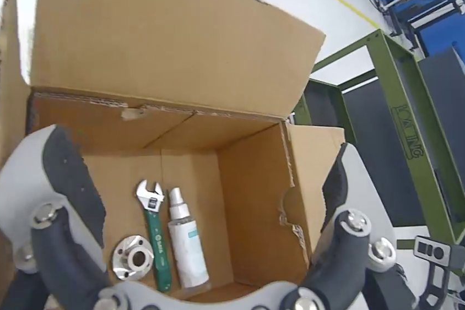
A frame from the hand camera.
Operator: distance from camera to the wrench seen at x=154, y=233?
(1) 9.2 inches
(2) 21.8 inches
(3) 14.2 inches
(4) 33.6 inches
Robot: 3
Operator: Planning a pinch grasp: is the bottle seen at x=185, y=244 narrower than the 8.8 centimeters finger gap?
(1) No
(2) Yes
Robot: 2
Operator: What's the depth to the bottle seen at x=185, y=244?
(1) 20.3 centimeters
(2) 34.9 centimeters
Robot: 2
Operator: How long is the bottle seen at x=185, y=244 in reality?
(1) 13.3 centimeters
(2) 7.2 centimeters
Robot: 1
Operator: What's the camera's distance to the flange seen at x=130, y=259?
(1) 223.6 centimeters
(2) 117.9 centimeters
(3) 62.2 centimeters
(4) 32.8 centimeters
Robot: 4
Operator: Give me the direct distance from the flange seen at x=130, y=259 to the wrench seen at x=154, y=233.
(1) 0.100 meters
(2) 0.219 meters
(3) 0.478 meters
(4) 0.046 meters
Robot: 4
